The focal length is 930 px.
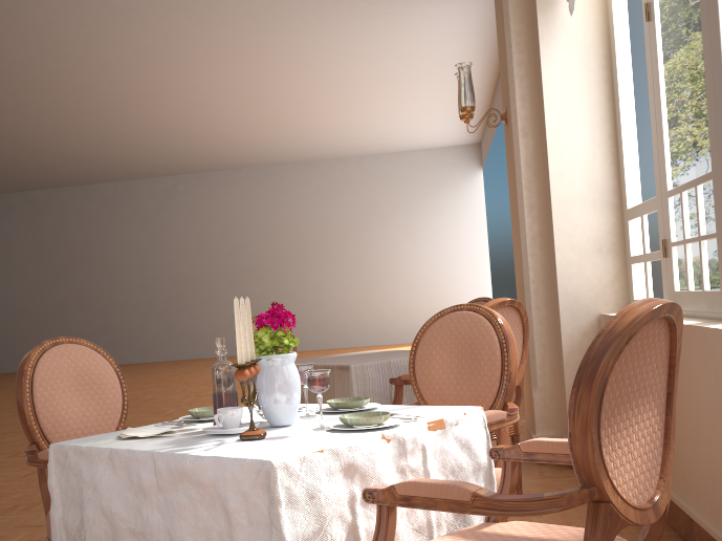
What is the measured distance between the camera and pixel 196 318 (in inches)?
785

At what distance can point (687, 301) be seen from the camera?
3.74m

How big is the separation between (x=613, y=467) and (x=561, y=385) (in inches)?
137

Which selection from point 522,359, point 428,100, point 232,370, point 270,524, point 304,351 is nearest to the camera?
point 270,524

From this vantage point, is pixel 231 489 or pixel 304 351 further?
pixel 304 351

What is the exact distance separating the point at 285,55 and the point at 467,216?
8.83 m

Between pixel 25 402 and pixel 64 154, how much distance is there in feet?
47.9

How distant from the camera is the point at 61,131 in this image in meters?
14.5

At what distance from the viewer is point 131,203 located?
20.1 meters

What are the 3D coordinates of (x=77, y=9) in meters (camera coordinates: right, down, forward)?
(-2.76, -2.52, 9.01)

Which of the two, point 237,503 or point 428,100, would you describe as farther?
point 428,100

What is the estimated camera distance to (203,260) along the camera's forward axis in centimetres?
1996

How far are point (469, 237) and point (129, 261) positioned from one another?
24.1ft

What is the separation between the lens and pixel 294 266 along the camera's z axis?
1978 centimetres

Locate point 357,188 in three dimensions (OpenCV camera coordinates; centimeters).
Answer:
(-8, -172, 1972)

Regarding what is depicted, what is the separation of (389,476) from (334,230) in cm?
1778

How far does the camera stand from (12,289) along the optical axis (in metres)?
20.3

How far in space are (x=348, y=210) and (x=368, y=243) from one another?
825 millimetres

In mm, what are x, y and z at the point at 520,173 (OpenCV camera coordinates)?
(857, -521, 5145)

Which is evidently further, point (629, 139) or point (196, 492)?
point (629, 139)

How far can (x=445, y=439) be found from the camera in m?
2.21

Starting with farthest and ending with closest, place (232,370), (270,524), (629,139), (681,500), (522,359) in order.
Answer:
(629,139) > (522,359) > (681,500) > (232,370) > (270,524)

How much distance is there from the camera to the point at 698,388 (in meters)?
3.09
